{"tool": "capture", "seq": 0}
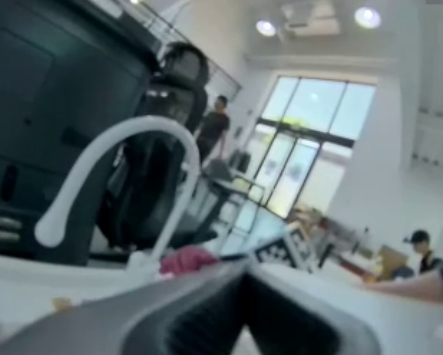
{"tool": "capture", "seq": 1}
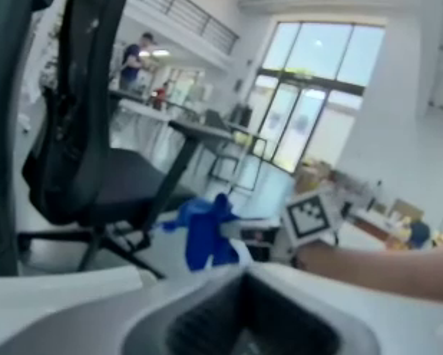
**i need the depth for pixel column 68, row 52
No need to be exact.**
About 0.6 metres

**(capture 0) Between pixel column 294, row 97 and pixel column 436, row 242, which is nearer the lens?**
Pixel column 436, row 242

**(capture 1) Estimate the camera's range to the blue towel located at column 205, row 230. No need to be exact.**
About 0.4 metres

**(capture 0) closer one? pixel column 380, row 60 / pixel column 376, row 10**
Pixel column 376, row 10

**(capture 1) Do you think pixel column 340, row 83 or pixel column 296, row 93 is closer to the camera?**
Pixel column 340, row 83

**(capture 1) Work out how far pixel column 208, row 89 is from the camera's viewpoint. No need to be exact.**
About 5.7 metres

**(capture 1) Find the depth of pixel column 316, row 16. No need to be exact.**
About 4.3 metres

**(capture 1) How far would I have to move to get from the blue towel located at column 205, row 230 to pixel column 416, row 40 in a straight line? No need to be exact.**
About 5.3 metres

